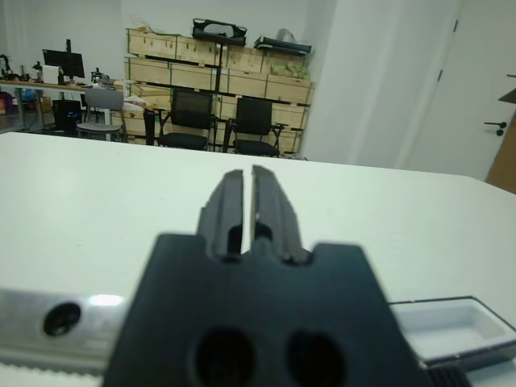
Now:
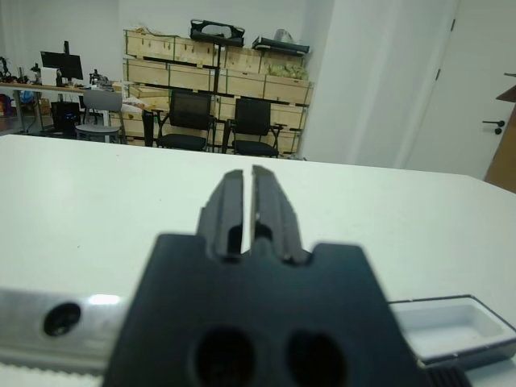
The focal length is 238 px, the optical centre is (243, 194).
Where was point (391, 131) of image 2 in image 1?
[392, 132]
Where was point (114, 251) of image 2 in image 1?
[114, 249]
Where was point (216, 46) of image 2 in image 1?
[218, 45]
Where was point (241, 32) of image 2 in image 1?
[243, 32]
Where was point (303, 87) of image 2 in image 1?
[305, 87]
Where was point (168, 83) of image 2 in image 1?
[170, 82]
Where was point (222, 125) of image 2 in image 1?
[223, 124]
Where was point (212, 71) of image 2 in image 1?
[214, 70]
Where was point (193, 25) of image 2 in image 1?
[196, 24]
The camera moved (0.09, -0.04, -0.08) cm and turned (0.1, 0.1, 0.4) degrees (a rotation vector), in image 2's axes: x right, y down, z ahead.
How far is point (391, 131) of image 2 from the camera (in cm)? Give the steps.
Same point in image 1: (392, 132)
Lens distortion: small
With the camera's turn undone = (392, 132) rotated by (-0.1, -0.1, -0.4) degrees = (391, 131)
Parallax in x = 391 - 391 = 0 px, too small to triangulate
Estimated depth: about 265.8 cm
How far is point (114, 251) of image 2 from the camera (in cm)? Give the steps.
Same point in image 1: (114, 249)
Lens distortion: small
With the camera's turn undone = (114, 249) rotated by (-0.1, -0.1, -0.4) degrees = (114, 250)
Parallax in y = 250 - 251 = -1 px, too small to triangulate
Estimated depth: about 23.6 cm
